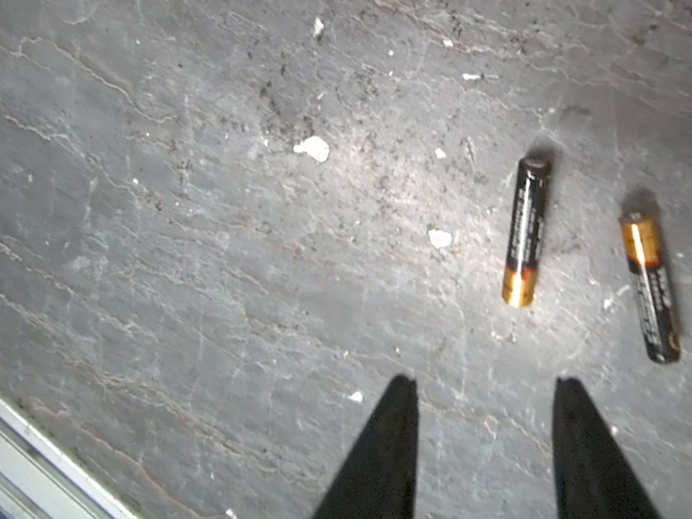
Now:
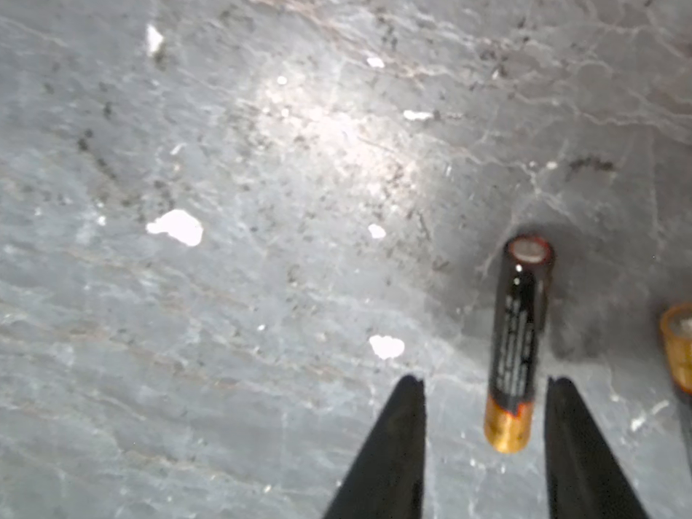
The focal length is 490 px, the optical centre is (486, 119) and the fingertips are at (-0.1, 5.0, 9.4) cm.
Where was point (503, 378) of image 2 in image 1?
[516, 249]
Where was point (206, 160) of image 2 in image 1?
[338, 103]
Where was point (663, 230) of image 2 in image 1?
[621, 156]
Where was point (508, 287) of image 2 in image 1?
[521, 186]
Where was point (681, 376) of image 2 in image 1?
[630, 251]
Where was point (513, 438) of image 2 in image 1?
[521, 295]
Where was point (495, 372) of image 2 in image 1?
[510, 247]
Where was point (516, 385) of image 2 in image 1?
[524, 253]
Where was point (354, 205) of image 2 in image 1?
[427, 135]
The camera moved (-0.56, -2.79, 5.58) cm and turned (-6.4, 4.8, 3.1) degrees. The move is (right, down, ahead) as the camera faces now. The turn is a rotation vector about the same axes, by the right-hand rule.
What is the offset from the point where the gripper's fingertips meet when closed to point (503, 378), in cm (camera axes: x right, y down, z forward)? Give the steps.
Match in image 1: (516, 249)
Lens distortion: small
Corrected for the turn = (516, 249) rotated by (6.4, -4.8, -3.1) degrees = (480, 191)
Disparity in y = 191 - 378 = -187 px
Pixels from centre = 191 - 119 = 72 px
Depth = (focal length × move down - pixels from centre × move ahead) / disparity = (490 × (-2.79) - 72 × 5.58) / (-187) = (-1367.1 - 401.76) / (-187) = -1768.86 / (-187) = 9.5 cm
Right of the camera ≈ 0.3 cm
Down from the camera ≈ 4.7 cm
From the fingertips = (right, down, depth) - fingertips = (0.3, 4.7, 9.5) - (-0.1, 5.0, 9.4) = (0.4, -0.3, 0.1) cm
Between the fingers? yes
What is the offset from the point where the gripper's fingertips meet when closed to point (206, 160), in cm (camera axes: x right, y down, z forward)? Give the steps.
Match in image 1: (338, 103)
Lens distortion: small
Corrected for the turn = (338, 103) rotated by (6.4, -4.8, -3.1) degrees = (288, 56)
Disparity in y = 56 - 160 = -104 px
Pixels from centre = 56 - 119 = -63 px
Depth = (focal length × move down - pixels from centre × move ahead) / disparity = (490 × (-2.79) - (-63) × 5.58) / (-104) = (-1367.1 - (-351.54)) / (-104) = -1015.56 / (-104) = 9.8 cm
Right of the camera = (x - centre x) × depth / focal length = (206 - 486) × 9.8 / 490 = -5.6 cm
Down from the camera = (y - centre y) × depth / focal length = (160 - 119) × 9.8 / 490 = 0.8 cm
From the fingertips = (right, down, depth) - fingertips = (-5.6, 0.8, 9.8) - (-0.1, 5.0, 9.4) = (-5.5, -4.2, 0.4) cm
Between the fingers? no
